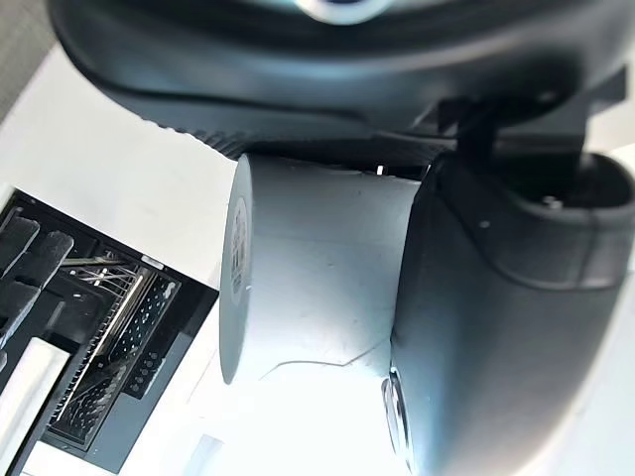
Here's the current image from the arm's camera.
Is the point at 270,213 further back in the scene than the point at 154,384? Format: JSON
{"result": false}
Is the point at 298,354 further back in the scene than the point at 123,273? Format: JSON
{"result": false}
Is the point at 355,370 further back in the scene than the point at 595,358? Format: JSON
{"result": true}
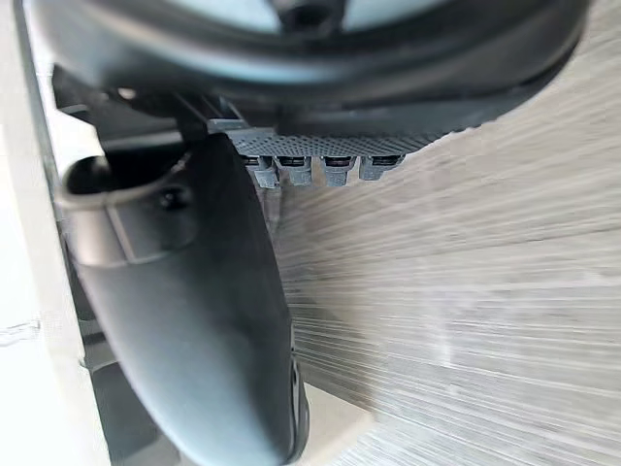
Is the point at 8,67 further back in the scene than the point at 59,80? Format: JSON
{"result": true}
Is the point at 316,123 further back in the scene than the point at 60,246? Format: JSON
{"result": false}
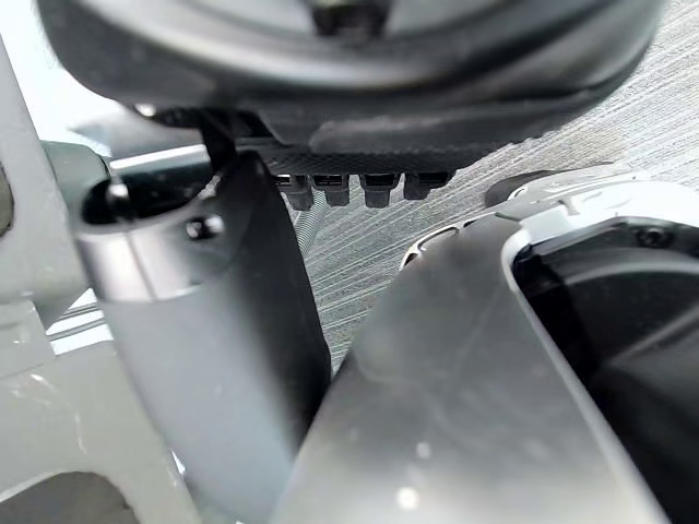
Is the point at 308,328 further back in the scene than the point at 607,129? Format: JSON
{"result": false}
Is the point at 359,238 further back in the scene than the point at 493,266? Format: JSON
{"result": true}
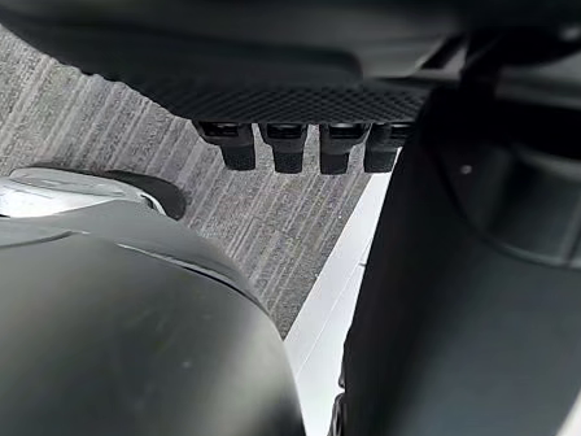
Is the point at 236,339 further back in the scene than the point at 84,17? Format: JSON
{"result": true}
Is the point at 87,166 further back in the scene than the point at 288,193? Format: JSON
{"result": false}
